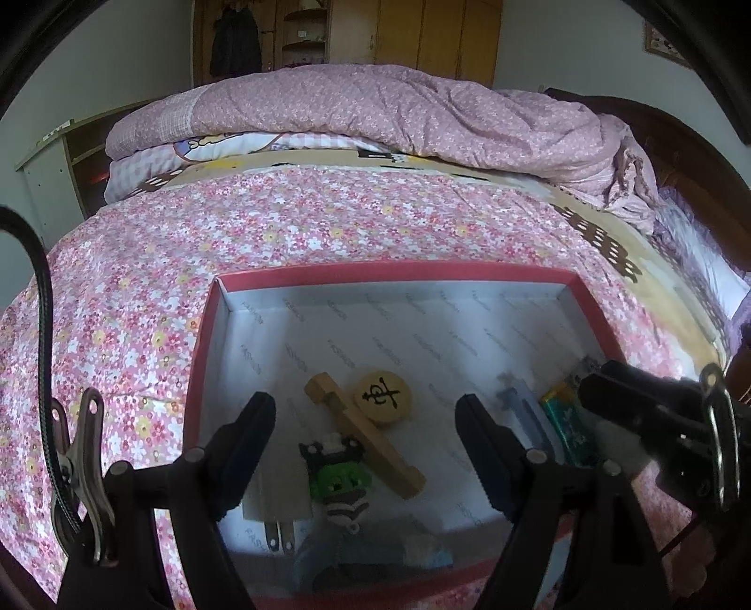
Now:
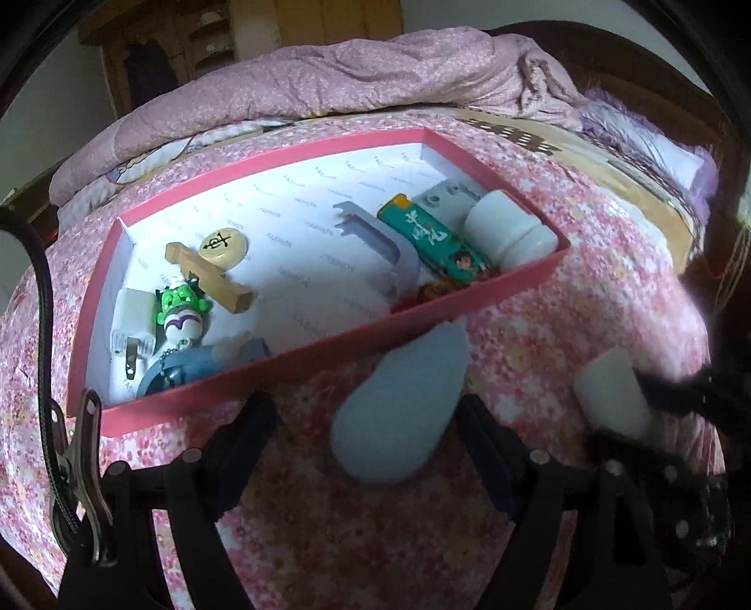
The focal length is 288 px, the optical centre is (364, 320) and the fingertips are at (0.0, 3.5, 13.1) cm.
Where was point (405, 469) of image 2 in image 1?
out of view
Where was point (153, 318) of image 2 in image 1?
[308, 493]
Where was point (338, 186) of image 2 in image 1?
[492, 324]
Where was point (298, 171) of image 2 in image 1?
[452, 288]
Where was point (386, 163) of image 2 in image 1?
[531, 298]
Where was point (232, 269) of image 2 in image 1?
[393, 432]
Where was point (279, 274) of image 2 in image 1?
[449, 457]
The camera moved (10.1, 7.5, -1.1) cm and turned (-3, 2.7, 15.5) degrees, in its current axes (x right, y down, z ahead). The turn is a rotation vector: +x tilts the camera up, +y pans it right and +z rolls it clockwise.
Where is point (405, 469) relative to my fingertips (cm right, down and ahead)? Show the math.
In image 1: out of view, so can't triangulate
Estimated depth ≈ 9.6 cm
Right of the camera ≈ 1.5 cm
Down from the camera ≈ 5.5 cm
Offset = (right, down, depth) - fingertips = (1.5, 5.5, 9.6) - (0.0, 3.5, 13.1) = (1.5, 2.0, -3.5) cm
Between the fingers? maybe
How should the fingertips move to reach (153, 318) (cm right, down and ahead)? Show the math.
In image 1: (308, 493)
Lens distortion: too large to triangulate
Estimated depth ≈ 12.1 cm
Right of the camera ≈ -11.0 cm
Down from the camera ≈ -0.1 cm
Offset = (right, down, depth) - fingertips = (-11.0, -0.1, 12.1) - (0.0, 3.5, 13.1) = (-11.0, -3.6, -1.0) cm
Between the fingers? no
